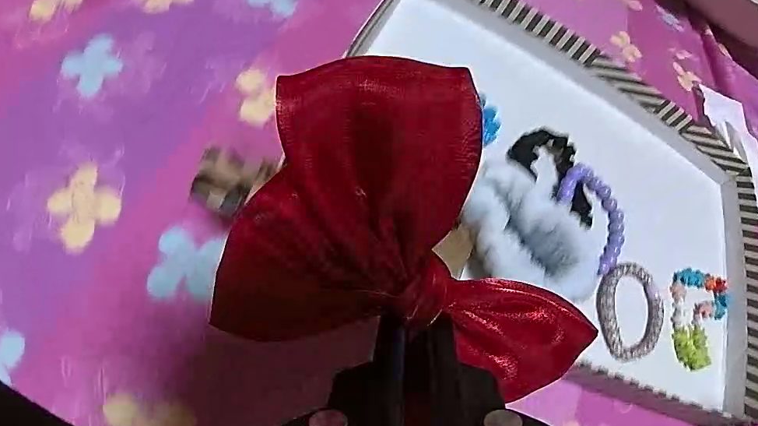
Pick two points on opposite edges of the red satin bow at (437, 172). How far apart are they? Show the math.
True size ~ 6.1 cm
Edges: (403, 317), (462, 69)
Size in pixels = sqrt((462 - 403)**2 + (317 - 69)**2) = 255 px
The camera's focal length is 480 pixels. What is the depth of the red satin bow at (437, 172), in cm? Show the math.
Distance from the camera = focal length * true size / size in pixels = 480 * 6.1 / 255 = 11.5 cm
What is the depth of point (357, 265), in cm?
11.2
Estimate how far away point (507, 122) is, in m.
0.304
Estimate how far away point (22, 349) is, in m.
0.148
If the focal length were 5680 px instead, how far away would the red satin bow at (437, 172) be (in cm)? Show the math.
Distance from the camera = focal length * true size / size in pixels = 5680 * 6.1 / 255 = 135.9 cm
